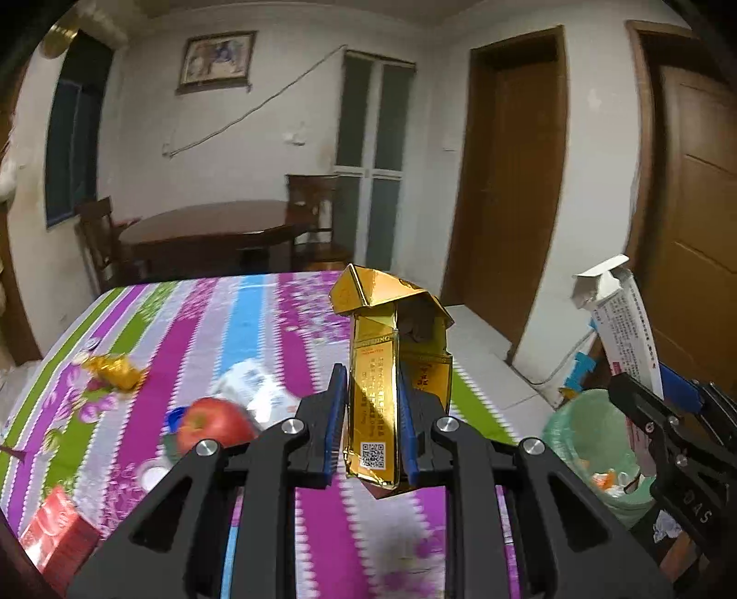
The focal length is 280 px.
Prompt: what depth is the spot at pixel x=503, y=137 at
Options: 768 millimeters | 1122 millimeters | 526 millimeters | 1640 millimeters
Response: 1640 millimeters

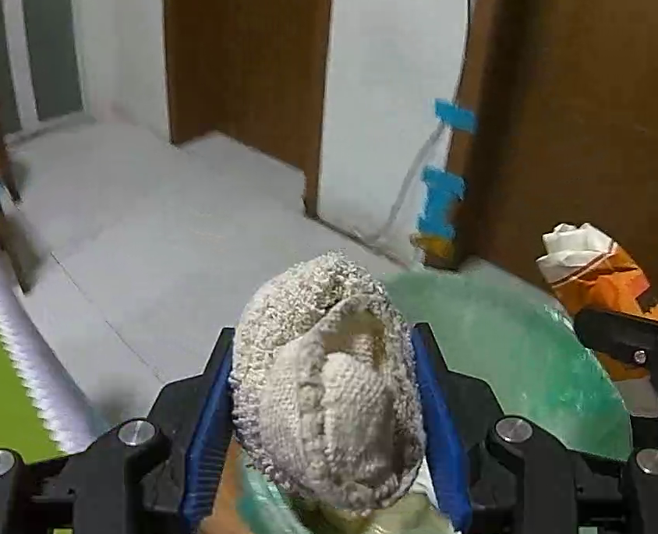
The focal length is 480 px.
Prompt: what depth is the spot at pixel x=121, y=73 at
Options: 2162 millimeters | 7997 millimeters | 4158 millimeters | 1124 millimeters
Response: 2162 millimeters

